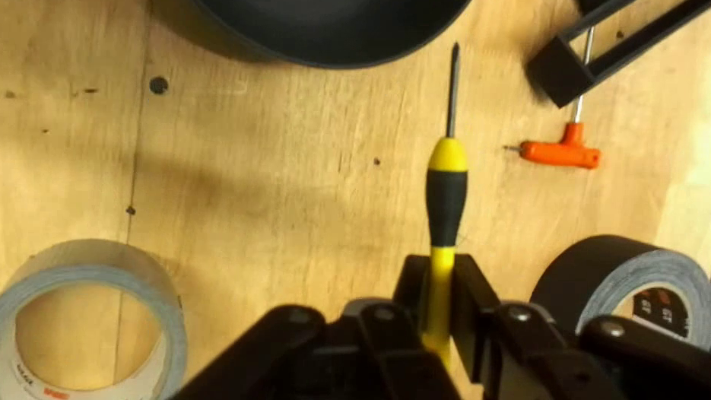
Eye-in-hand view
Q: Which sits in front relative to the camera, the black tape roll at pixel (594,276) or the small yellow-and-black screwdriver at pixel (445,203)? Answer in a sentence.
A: The small yellow-and-black screwdriver is nearer the lens.
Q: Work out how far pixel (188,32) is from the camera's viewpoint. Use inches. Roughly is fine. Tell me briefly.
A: 12 inches from the camera.
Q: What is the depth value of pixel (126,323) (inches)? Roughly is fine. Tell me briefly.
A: 12 inches from the camera.
